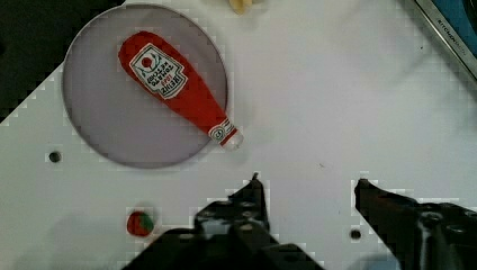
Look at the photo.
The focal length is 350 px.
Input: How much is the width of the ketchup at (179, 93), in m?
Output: 0.058 m
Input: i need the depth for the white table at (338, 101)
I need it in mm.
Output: 525 mm
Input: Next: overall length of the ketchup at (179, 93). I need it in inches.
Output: 8.2 in
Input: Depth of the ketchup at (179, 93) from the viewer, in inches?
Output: 18.4 in
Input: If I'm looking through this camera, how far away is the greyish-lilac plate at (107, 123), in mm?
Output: 518 mm
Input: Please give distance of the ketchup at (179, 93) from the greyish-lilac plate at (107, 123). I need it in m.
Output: 0.133 m
